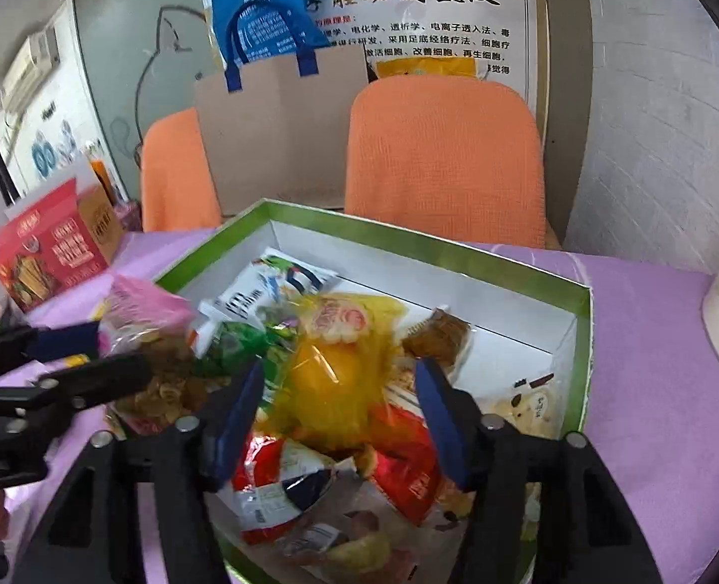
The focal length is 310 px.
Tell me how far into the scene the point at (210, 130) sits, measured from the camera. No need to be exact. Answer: Around 61 cm.
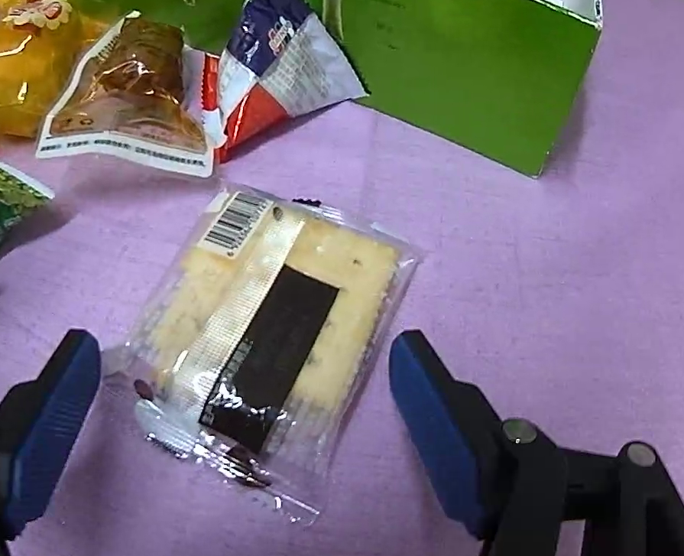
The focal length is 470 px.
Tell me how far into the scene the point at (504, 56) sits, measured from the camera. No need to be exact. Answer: Around 14 cm.
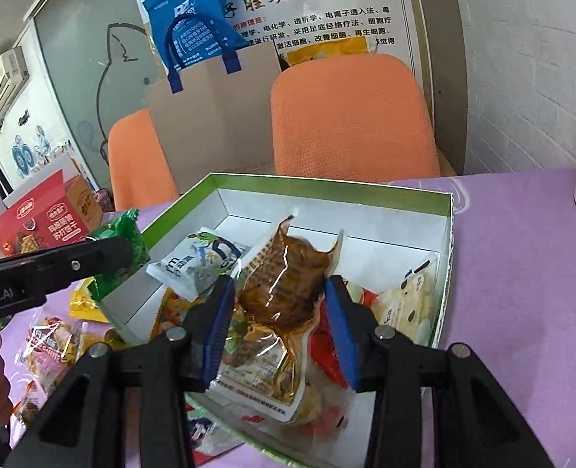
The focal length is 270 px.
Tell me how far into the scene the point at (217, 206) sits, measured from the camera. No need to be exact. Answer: Around 34 cm.
